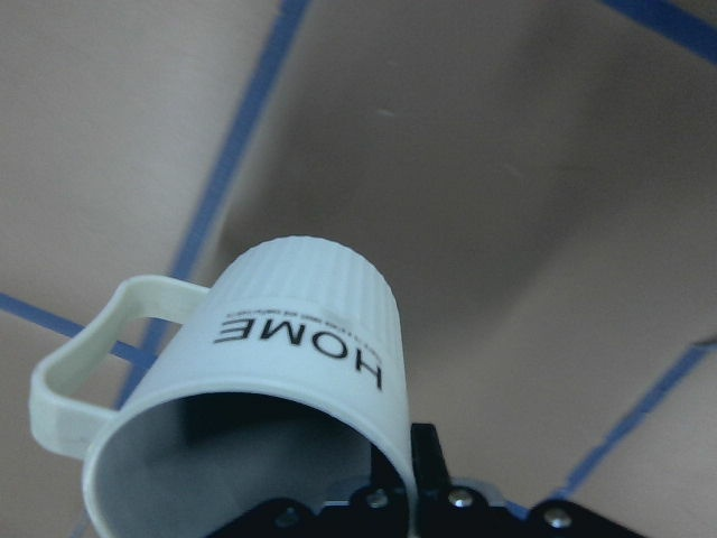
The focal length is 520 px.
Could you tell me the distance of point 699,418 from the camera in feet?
0.86

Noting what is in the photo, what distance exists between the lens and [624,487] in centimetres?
28.2

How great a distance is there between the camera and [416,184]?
0.22m

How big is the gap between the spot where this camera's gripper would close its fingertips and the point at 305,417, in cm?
5.2

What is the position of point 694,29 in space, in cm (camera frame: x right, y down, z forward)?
(12.4, -8.9, 19.3)

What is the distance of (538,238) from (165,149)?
0.549 ft

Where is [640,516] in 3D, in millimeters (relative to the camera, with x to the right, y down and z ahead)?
(156, 139, 290)

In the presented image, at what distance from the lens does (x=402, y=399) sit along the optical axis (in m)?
0.15

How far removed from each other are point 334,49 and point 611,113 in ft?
0.37

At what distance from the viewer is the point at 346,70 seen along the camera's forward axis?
0.21 meters

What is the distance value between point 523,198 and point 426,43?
76mm

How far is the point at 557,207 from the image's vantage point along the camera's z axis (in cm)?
22.4

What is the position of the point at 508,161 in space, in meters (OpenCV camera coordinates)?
(0.061, -0.044, 0.217)

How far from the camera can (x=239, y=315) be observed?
0.13m

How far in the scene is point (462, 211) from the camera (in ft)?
0.74

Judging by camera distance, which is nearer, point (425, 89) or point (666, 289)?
point (425, 89)

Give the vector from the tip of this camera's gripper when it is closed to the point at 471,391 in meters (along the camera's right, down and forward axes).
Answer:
(0.043, 0.004, 0.103)

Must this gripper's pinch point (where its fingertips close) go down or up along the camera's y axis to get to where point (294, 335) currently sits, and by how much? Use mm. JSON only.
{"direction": "up", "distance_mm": 42}

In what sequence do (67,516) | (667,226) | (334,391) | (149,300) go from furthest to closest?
(67,516) > (667,226) > (149,300) > (334,391)

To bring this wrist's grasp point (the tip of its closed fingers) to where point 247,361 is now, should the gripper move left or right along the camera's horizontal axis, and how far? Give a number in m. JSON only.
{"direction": "left", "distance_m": 0.038}

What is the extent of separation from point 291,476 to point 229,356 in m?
0.08

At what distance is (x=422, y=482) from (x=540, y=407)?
160 mm

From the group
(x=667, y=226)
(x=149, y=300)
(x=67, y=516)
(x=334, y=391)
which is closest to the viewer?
(x=334, y=391)

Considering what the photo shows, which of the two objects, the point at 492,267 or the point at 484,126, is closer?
the point at 484,126

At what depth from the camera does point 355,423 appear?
0.384ft

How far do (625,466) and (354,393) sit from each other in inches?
8.81

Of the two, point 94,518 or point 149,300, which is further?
point 149,300
